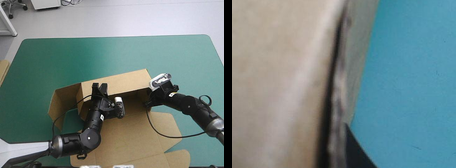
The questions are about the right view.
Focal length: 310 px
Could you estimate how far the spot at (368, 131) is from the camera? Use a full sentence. The camera is separated from the spot at (368, 131) by 234 millimetres.
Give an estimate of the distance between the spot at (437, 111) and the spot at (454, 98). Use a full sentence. The straight-line distance between the spot at (437, 111) and the spot at (454, 98) is 18 millimetres.
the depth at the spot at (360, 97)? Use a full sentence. The z-distance from the camera to the spot at (360, 97) is 244 millimetres.
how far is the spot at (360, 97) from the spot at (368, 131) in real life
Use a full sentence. The distance of the spot at (368, 131) from the spot at (360, 97) is about 27 millimetres.
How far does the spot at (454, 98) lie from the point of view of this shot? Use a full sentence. The spot at (454, 98) is at a depth of 246 millimetres.
